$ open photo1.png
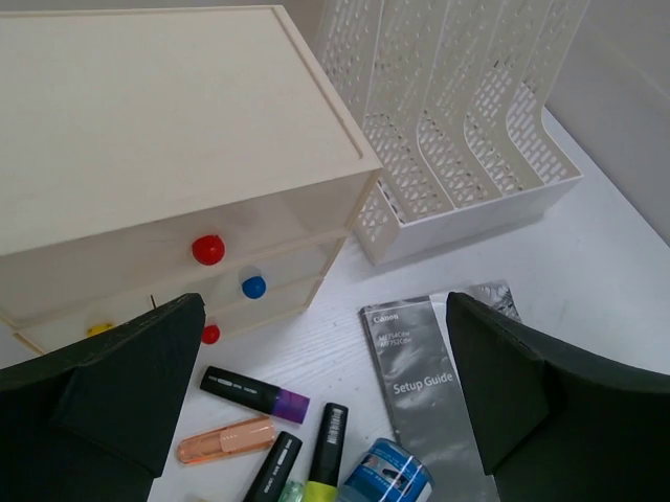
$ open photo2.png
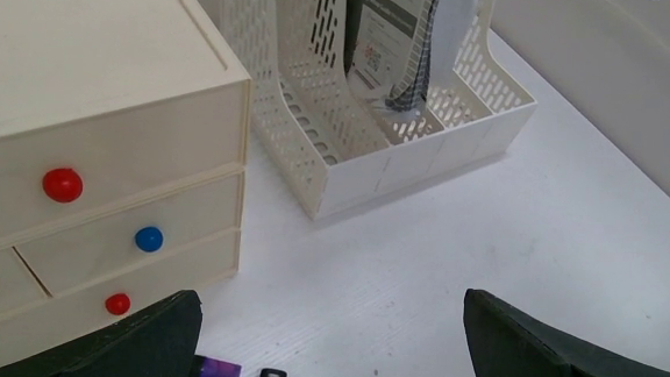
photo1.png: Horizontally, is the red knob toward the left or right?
left
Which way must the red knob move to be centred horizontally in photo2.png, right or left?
right
